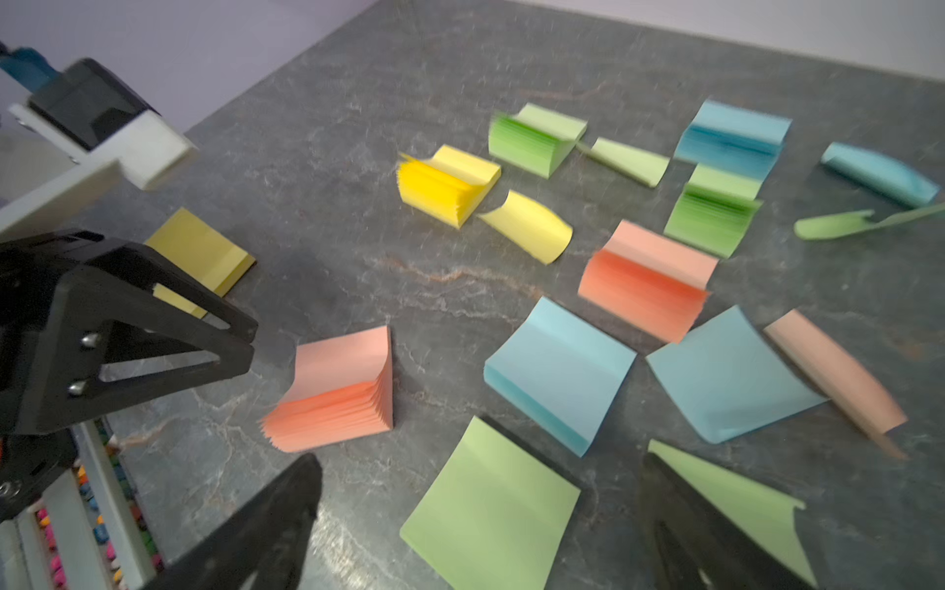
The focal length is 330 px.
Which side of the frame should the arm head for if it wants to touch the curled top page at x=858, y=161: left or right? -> right
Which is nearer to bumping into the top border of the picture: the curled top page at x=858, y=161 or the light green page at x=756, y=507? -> the curled top page
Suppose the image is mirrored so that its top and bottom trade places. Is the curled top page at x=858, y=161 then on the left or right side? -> right
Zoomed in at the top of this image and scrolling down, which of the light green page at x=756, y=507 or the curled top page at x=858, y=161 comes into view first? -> the curled top page
